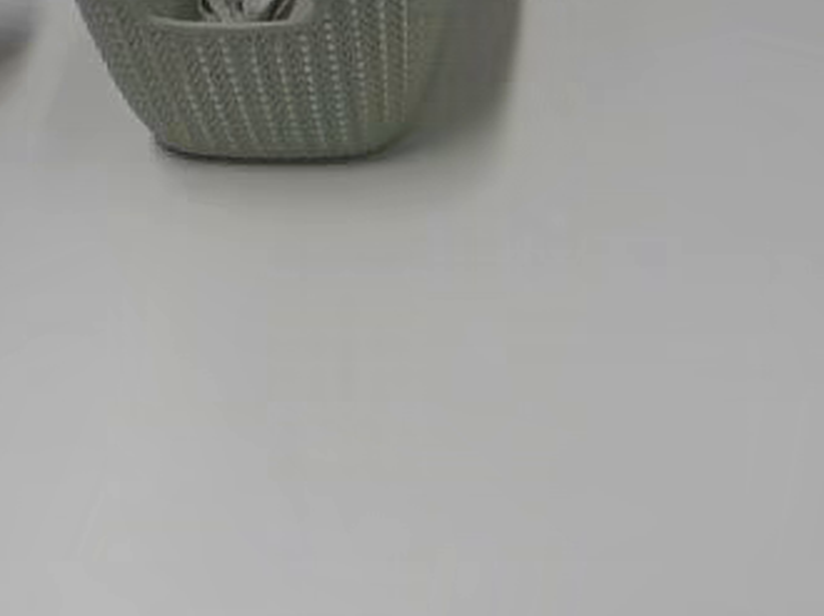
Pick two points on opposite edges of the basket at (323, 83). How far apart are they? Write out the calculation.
Physical size ≈ 13.8 cm
Edges: (96, 41), (438, 41)
Size in pixels = 438 - 96 = 342 px
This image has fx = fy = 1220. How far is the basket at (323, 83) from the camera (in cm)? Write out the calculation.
Distance from the camera = focal length * physical size / size in pixels = 1220 * 13.8 / 342 = 49.2 cm
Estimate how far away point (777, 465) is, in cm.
41.0
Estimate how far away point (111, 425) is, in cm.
44.5
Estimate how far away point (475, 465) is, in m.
0.420
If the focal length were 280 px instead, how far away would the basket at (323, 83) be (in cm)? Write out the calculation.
Distance from the camera = focal length * physical size / size in pixels = 280 * 13.8 / 342 = 11.3 cm
